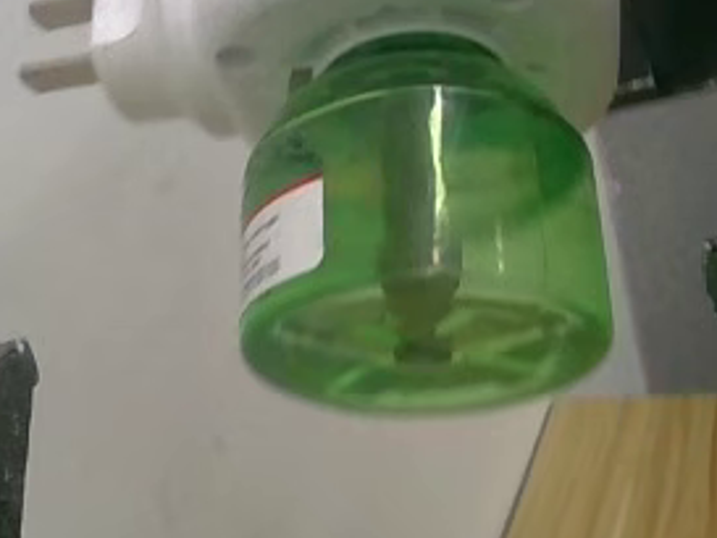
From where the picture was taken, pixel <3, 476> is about 9.1 centimeters away.
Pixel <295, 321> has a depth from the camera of 10.3 centimeters.
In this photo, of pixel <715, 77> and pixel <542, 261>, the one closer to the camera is pixel <542, 261>.
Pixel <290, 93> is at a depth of 11.3 centimeters.
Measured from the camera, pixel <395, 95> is 10.1 centimeters away.
